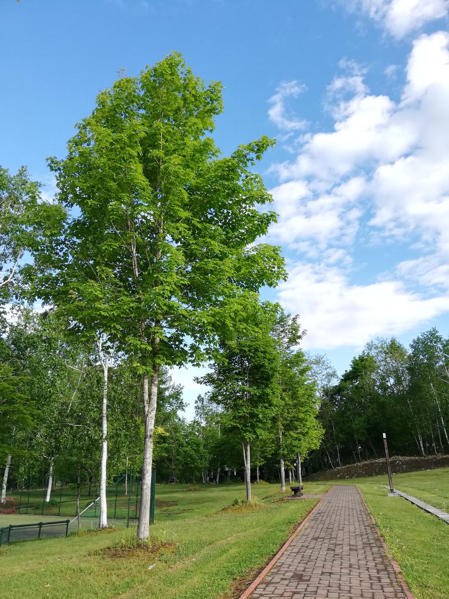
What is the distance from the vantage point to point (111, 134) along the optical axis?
10953mm

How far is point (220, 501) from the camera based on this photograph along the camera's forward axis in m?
34.7

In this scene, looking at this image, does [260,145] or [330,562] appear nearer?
[330,562]

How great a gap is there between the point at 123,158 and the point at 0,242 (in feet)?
44.6

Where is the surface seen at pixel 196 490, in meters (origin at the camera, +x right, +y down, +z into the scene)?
(-3.85, 25.92, 54.06)

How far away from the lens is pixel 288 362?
33.9m

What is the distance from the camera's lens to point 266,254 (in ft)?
39.7

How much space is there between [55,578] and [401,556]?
7154 millimetres

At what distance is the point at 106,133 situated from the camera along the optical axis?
10.5m

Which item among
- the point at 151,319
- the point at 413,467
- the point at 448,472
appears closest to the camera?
the point at 151,319

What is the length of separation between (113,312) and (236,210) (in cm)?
511

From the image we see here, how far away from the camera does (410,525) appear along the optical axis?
461 inches

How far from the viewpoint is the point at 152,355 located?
11.2 metres

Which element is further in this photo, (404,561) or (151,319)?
(151,319)

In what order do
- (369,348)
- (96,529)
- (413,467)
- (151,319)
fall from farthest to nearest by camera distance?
(369,348) → (413,467) → (96,529) → (151,319)

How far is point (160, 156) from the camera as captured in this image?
435 inches

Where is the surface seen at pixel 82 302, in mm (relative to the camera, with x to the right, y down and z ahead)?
(-3658, 72, 10234)

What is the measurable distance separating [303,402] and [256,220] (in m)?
25.1

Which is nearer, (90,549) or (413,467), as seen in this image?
(90,549)

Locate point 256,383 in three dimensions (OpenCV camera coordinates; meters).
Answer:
(1.99, 5.15, 24.53)

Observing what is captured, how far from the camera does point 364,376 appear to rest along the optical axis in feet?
240

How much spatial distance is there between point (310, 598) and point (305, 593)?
0.27 m

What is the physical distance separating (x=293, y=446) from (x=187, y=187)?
2633 cm
